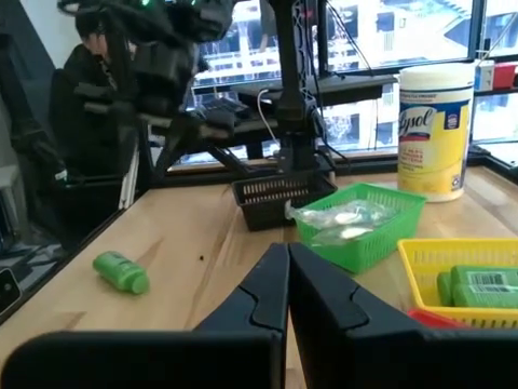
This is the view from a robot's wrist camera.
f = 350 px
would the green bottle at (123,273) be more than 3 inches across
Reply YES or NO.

NO.

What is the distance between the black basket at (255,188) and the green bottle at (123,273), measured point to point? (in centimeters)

28.7

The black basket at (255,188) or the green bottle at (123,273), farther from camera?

black basket

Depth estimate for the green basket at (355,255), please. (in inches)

15.9

